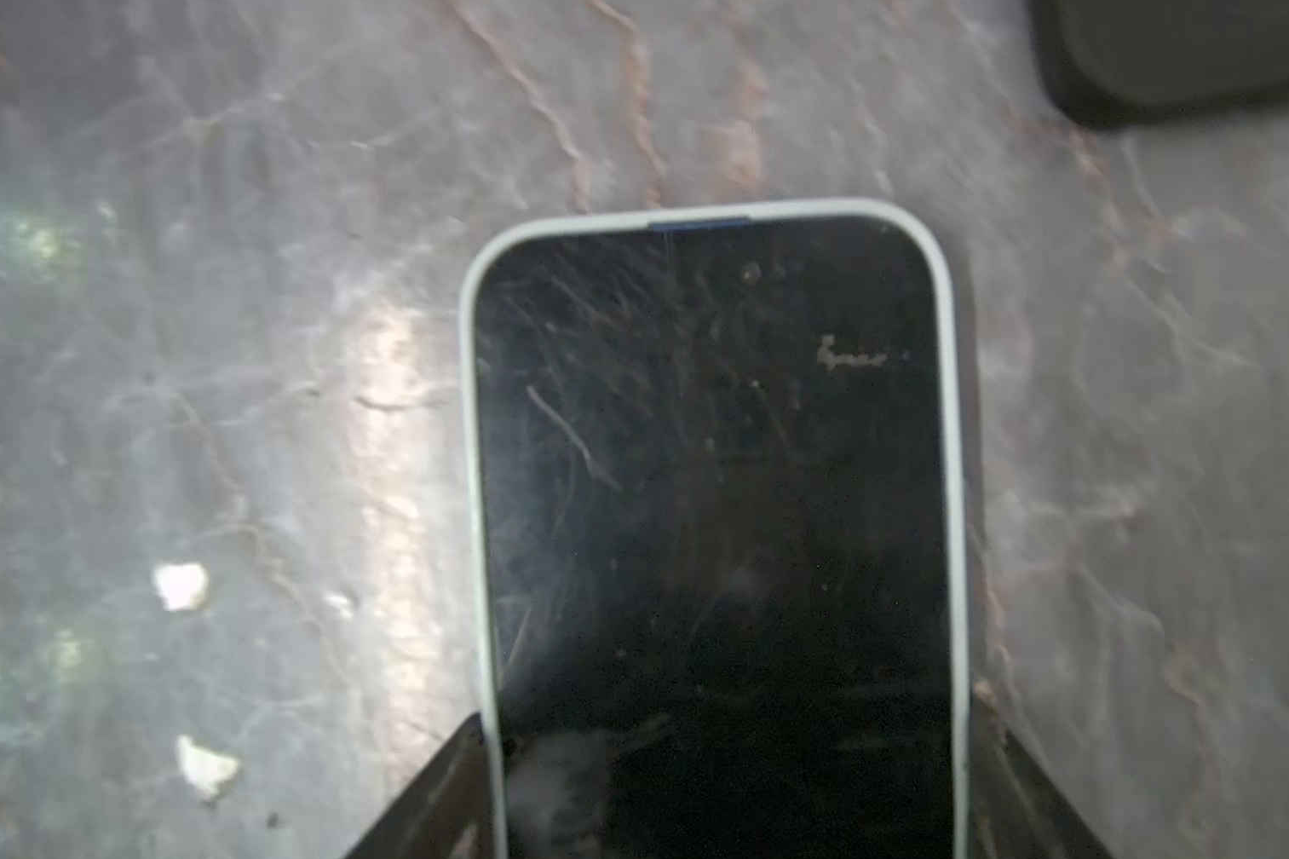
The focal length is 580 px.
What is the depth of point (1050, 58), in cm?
9.2
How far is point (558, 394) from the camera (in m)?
0.09
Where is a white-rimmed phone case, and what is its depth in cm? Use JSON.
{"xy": [478, 497], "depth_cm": 9.4}
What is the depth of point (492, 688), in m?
0.09
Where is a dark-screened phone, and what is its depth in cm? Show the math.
Location: (715, 477)
Edge pixels: (477, 594), (963, 565)
Size in the image = √((963 − 477)² + (594 − 565)²) = 487 px
Physical size ≈ 7.8 cm
Distance from the camera = focal length × physical size / size in the image = 580 × 7.8 / 487 = 9.3 cm
